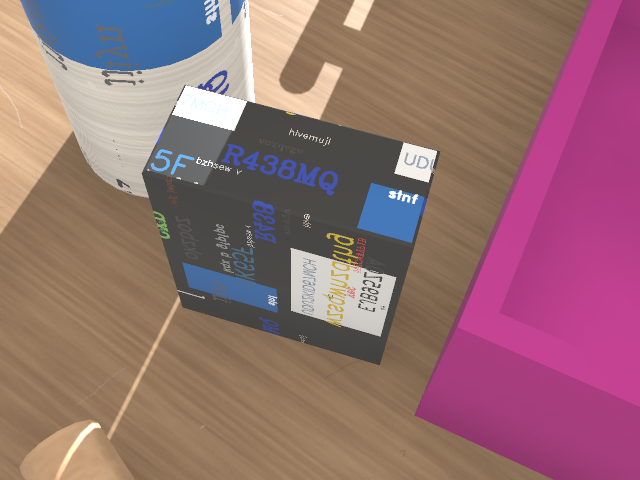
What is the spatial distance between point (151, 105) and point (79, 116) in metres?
0.03

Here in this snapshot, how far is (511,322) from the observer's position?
7.43 inches

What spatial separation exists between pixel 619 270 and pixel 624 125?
64 millimetres

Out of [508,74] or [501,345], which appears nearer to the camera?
[501,345]

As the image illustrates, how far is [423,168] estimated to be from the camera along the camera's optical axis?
19.7 cm

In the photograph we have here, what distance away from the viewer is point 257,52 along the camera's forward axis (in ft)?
1.06

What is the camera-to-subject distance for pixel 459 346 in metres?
0.20

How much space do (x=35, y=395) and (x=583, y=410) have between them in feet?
0.54

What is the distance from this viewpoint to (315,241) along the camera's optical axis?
199 millimetres

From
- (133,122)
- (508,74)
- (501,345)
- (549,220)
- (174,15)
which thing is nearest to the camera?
(501,345)

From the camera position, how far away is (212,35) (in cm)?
22.6

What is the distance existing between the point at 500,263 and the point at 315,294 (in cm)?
5.6

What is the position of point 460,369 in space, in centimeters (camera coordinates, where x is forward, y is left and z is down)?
(20.8, -3.7, 3.4)

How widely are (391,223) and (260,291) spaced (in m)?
0.06

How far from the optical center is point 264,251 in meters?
0.21

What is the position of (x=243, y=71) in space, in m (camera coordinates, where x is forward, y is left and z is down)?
(0.257, 0.025, -0.054)

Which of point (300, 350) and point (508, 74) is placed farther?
point (508, 74)

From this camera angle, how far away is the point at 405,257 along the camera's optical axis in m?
0.19

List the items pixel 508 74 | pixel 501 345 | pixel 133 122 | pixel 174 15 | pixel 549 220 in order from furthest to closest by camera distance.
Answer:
pixel 508 74 → pixel 549 220 → pixel 133 122 → pixel 174 15 → pixel 501 345

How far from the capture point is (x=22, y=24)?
326mm

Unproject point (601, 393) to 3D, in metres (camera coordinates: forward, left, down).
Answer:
(0.183, -0.065, 0.035)

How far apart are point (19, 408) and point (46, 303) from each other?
0.119 feet
